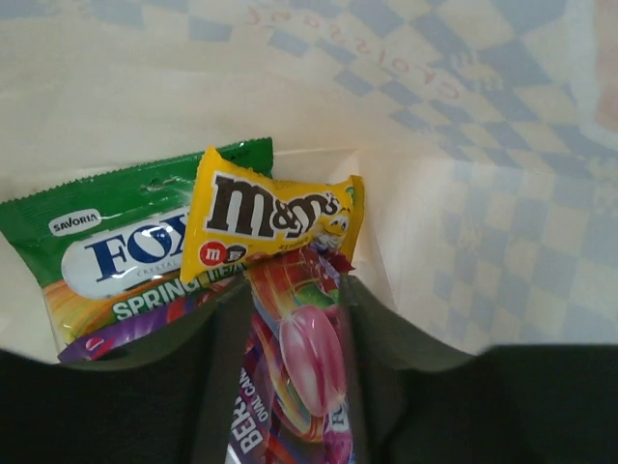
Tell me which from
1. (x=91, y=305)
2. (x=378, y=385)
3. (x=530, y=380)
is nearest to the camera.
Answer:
(x=530, y=380)

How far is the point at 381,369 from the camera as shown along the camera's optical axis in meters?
0.06

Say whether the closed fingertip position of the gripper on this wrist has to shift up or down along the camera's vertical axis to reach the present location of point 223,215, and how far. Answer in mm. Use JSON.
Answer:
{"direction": "up", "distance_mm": 29}

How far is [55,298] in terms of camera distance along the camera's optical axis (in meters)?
0.18

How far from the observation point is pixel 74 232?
0.19 m

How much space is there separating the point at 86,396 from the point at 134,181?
0.17m

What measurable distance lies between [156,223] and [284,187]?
6.9cm

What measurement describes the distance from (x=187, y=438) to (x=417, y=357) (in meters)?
0.05

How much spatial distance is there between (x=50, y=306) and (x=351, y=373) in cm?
15.9

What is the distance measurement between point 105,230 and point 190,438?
14.9cm

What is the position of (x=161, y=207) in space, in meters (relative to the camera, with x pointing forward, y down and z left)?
(0.200, -0.016, 0.080)

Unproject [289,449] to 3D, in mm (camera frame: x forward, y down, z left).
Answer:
(177, 100, 11)

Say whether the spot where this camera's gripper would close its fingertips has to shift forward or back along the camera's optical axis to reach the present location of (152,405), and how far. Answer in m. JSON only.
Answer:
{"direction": "back", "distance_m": 0.095}

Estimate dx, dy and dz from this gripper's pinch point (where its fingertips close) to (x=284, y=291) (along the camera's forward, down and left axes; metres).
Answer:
(0.051, 0.010, 0.008)

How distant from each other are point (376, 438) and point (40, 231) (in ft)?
0.62

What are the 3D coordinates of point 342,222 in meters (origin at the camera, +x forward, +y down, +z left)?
(0.227, -0.009, -0.018)

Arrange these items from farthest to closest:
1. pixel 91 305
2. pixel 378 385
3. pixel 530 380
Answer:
pixel 91 305 → pixel 378 385 → pixel 530 380

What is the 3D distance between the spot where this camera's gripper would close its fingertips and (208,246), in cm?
5.4

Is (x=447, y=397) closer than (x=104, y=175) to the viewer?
Yes

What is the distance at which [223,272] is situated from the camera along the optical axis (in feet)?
0.64

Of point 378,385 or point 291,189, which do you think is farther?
point 291,189

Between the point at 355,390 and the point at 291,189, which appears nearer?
the point at 355,390

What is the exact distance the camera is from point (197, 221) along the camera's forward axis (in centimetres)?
17.3

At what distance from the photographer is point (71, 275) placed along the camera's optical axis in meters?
0.18

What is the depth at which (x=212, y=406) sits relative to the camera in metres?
0.09

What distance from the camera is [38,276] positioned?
0.599ft

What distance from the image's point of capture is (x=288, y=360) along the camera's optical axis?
185mm
